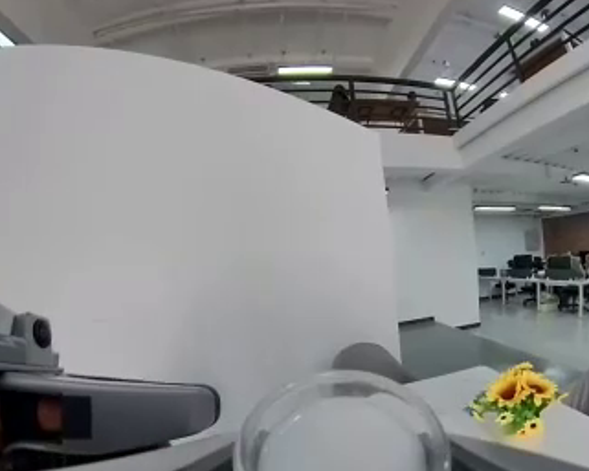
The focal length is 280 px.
<question>does the surface at (x=567, y=220) exceed 7.3 feet in distance from the camera
Answer yes or no.</question>
<answer>Yes</answer>
<question>Which has the larger depth value, the surface at (x=573, y=336) or the surface at (x=395, y=442)?</question>
<answer>The surface at (x=573, y=336)</answer>
<question>need distance the surface at (x=573, y=336) to the surface at (x=118, y=435)
Roughly is fine.</question>
<answer>16 feet</answer>
<question>Say the depth of the surface at (x=344, y=208). Roughly is fine.</question>
<answer>6 feet</answer>
<question>Judging from the image, how far is the surface at (x=567, y=220) from the surface at (x=344, y=208)? Roughly is fine.</question>
<answer>20 feet</answer>
<question>What depth would a depth sensor at the camera report for the surface at (x=474, y=343)? Roughly is fine.</question>
<answer>10 feet</answer>
<question>Give me the direct distance from the surface at (x=474, y=343) to the surface at (x=191, y=398). Roughly is fine.</question>
<answer>13 feet</answer>
